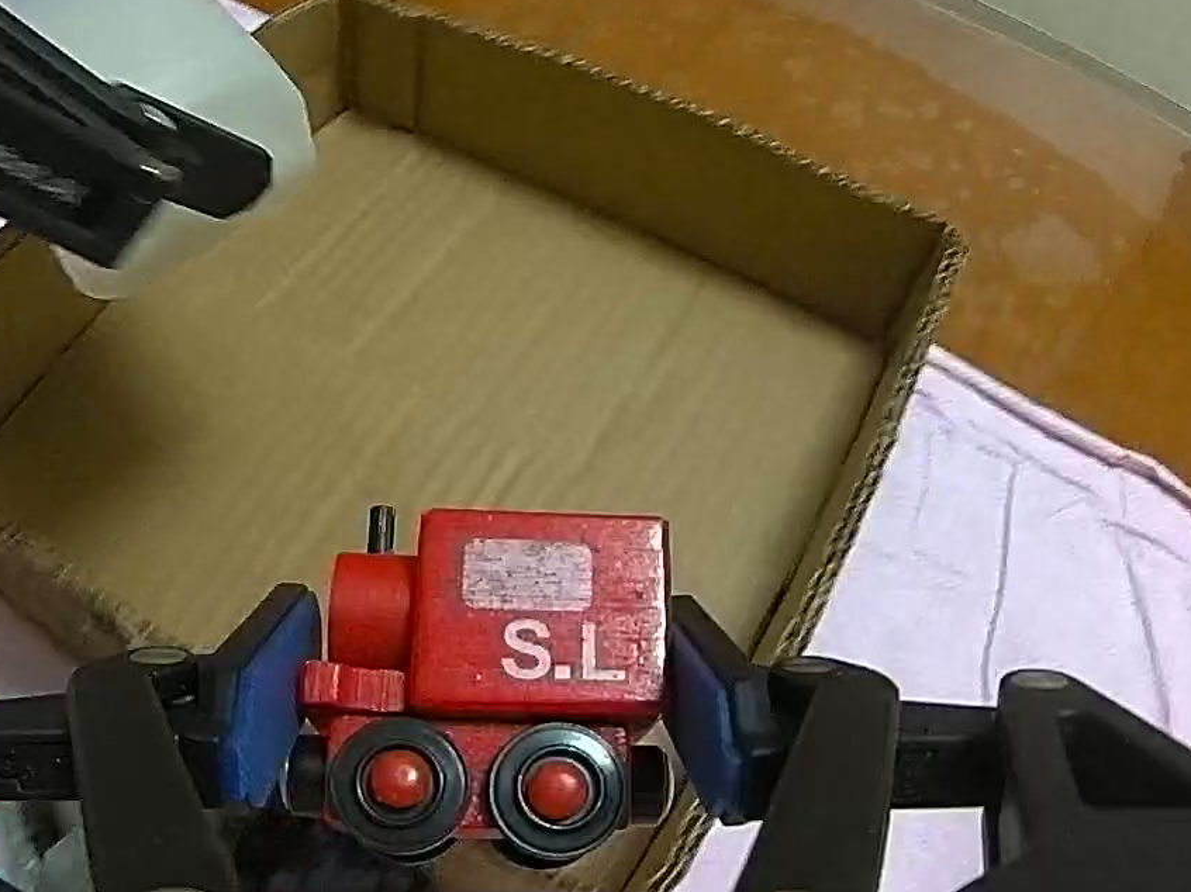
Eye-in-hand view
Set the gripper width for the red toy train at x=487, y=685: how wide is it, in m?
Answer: Somewhere near 0.045 meters.
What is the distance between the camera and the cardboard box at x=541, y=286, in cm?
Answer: Depth: 37.8 centimeters.
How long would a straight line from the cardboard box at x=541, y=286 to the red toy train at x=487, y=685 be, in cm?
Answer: About 26.4 centimeters, straight-line.
